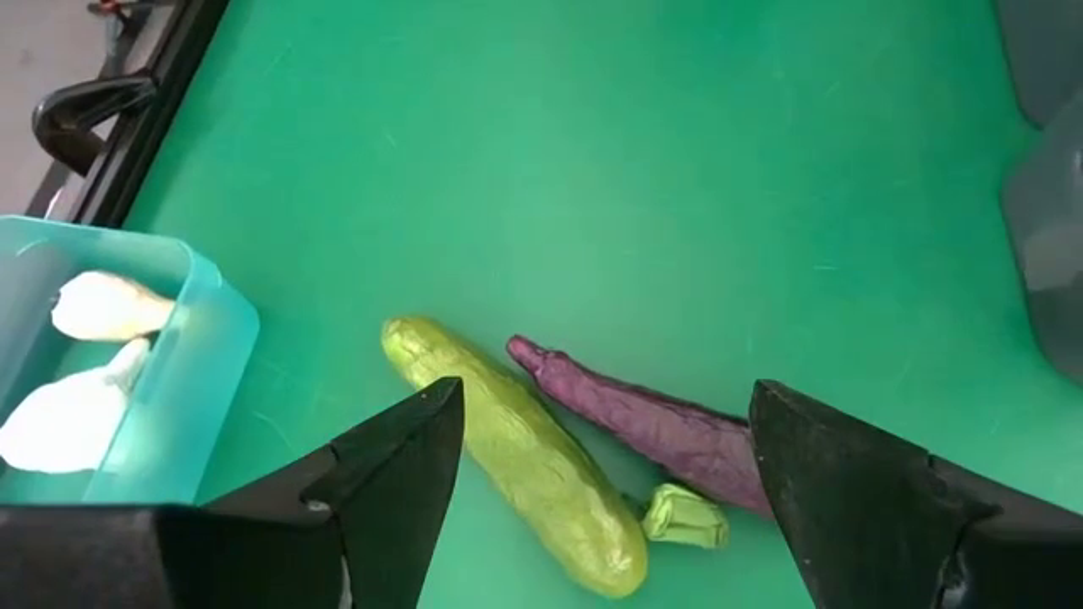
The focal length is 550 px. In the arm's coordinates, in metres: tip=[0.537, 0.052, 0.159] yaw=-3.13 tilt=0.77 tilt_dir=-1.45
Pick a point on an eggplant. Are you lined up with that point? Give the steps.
Eggplant: at (686, 437)
Where the gripper would land, going straight down: (605, 480)
Offset right in the picture ≈ 0.034 m
Offset up in the picture ≈ 0.017 m
Picture right, in the arm's axes = (cos(yaw), sin(yaw)) = (cos(-3.13), sin(-3.13)) = (-1.000, -0.012)
Picture up, in the arm's axes = (-sin(yaw), cos(yaw)) = (0.012, -1.000)
Move = offset right × picture right + offset up × picture up = 0.034 × (-1.000, -0.012) + 0.017 × (0.012, -1.000) = (-0.034, -0.017) m
Target = tip + move = (0.537, 0.052) + (-0.034, -0.017) = (0.503, 0.035) m
Distance to move = √((-0.034)² + (-0.017)²) = 0.038 m
Lined up (within 0.02 m)? 0.038 ≥ 0.02, so no
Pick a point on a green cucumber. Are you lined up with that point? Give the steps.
Green cucumber: at (547, 476)
Where the gripper would land, going straight down: (605, 480)
Offset right in the picture ≈ -0.023 m
Offset up in the picture ≈ 0.001 m
Picture right, in the arm's axes = (cos(yaw), sin(yaw)) = (cos(-3.13), sin(-3.13)) = (-1.000, -0.012)
Picture up, in the arm's axes = (-sin(yaw), cos(yaw)) = (0.012, -1.000)
Move = offset right × picture right + offset up × picture up = -0.023 × (-1.000, -0.012) + 0.001 × (0.012, -1.000) = (0.023, -0.001) m
Target = tip + move = (0.537, 0.052) + (0.023, -0.001) = (0.560, 0.051) m
Distance to move = √(0.023² + (-0.001)²) = 0.023 m
Lined up (within 0.02 m)? 0.023 ≥ 0.02, so no
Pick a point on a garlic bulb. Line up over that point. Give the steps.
Garlic bulb: at (110, 310)
Where the gripper would land, going straight down: (605, 480)
Offset right in the picture ≈ -0.251 m
Offset up in the picture ≈ 0.086 m
Picture right, in the arm's axes = (cos(yaw), sin(yaw)) = (cos(-3.13), sin(-3.13)) = (-1.000, -0.012)
Picture up, in the arm's axes = (-sin(yaw), cos(yaw)) = (0.012, -1.000)
Move = offset right × picture right + offset up × picture up = -0.251 × (-1.000, -0.012) + 0.086 × (0.012, -1.000) = (0.252, -0.083) m
Target = tip + move = (0.537, 0.052) + (0.252, -0.083) = (0.789, -0.031) m
Distance to move = √(0.252² + (-0.083)²) = 0.265 m
Lined up before moving (within 0.02 m)? 0.265 ≥ 0.02, so no
